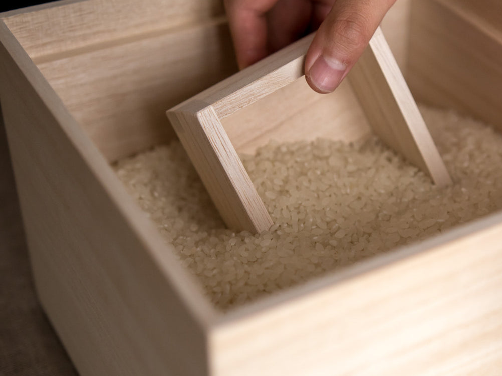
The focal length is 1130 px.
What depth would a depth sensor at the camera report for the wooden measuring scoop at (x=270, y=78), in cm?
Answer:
42.6 cm.
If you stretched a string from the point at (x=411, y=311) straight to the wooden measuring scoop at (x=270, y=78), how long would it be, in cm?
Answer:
12.6 cm.
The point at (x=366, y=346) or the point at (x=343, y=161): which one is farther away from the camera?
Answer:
The point at (x=343, y=161).
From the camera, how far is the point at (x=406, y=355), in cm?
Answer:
34.6 cm.
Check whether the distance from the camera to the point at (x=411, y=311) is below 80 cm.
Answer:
Yes.
